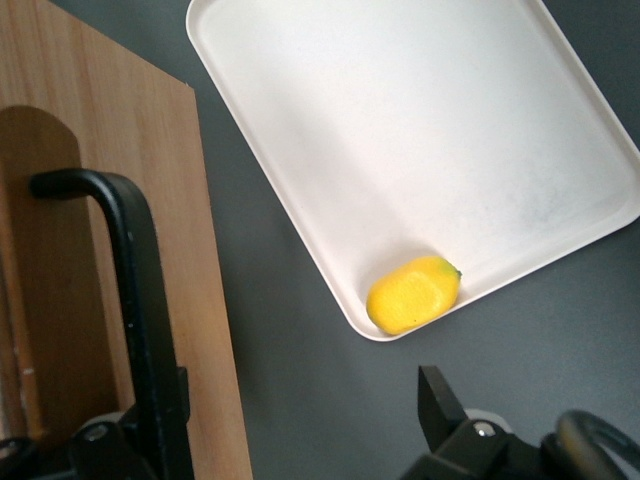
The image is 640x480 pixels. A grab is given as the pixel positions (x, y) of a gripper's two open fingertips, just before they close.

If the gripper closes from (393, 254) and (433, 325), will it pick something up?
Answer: Yes

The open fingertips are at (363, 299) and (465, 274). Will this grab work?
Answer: Yes

